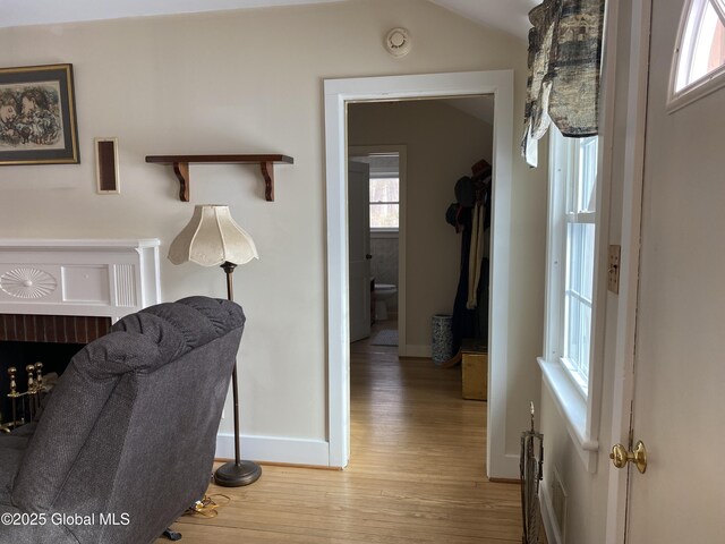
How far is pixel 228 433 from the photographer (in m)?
2.96

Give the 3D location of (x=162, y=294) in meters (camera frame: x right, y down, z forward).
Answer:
(-1.09, 0.12, 2.91)

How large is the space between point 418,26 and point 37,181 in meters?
2.22

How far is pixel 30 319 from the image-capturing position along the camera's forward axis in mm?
2920

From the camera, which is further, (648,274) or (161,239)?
(161,239)

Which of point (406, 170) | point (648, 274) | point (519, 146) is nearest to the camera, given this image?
point (648, 274)

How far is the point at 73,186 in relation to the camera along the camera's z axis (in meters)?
2.94

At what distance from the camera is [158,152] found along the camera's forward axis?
2.83 m

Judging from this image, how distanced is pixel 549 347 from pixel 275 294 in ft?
4.55

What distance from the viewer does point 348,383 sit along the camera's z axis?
291 cm

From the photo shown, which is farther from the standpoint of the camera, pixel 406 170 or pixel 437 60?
pixel 406 170

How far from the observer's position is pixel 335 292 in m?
2.75

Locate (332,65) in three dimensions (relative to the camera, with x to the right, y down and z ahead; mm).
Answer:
(-148, -1023, 2643)

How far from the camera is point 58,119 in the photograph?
288 centimetres

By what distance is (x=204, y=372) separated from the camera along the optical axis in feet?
6.08

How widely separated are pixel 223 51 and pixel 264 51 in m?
0.22

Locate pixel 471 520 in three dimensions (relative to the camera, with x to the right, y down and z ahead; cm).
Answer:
(49, 111, 238)

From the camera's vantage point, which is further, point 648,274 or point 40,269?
point 40,269

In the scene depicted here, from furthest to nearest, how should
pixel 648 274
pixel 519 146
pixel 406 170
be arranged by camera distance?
1. pixel 406 170
2. pixel 519 146
3. pixel 648 274

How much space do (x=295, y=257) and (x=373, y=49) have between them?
1.10 metres

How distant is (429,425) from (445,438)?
21 centimetres

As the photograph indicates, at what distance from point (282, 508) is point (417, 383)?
76.7 inches

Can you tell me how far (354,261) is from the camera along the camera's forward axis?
5445 mm
